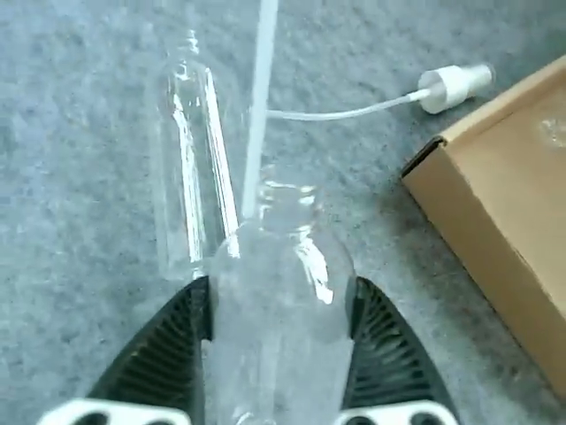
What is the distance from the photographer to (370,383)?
87mm

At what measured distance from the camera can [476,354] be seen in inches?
7.38

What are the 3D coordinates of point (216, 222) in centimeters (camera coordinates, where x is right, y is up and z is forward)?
(-3.5, -0.4, 18.2)

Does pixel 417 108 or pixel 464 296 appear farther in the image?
pixel 417 108

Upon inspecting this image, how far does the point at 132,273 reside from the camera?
0.548 feet

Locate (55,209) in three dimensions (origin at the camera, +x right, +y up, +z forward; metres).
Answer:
(-0.101, 0.002, 0.169)

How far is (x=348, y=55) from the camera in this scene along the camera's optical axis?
229 mm

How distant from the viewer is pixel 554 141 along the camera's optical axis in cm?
23.9

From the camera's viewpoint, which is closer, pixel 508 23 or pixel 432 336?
pixel 432 336

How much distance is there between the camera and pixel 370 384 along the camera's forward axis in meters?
0.086

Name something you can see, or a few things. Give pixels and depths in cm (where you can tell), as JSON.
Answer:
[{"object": "bare bottle", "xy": [188, 150], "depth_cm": 19.0}, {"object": "clear bottle", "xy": [282, 266]}]

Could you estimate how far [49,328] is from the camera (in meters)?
0.154

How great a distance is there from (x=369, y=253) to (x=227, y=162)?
0.267 ft

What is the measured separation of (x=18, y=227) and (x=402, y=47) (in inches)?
8.66

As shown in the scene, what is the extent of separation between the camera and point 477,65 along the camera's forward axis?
0.813 ft

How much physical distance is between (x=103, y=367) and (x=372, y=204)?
13.8 centimetres

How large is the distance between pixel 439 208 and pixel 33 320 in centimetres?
18.0
